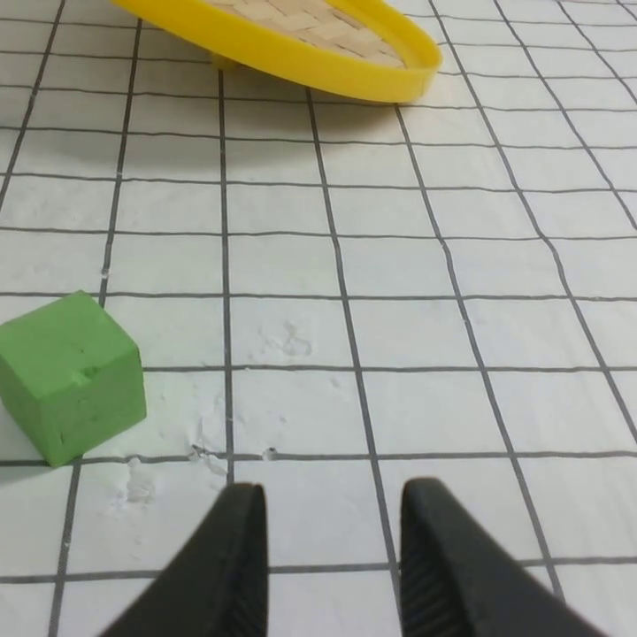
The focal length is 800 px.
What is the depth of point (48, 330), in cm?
24.5
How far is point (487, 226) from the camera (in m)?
0.365
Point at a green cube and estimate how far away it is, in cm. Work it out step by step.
Location: (65, 359)
Edge pixels: (37, 309), (103, 441)
Apparent size = sqrt((103 - 37)**2 + (441 - 309)**2) = 148 px
Actual size ~ 4.6 cm
Depth = focal length * actual size / apparent size = 800 * 4.6 / 148 = 24.9 cm
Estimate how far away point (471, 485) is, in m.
0.260
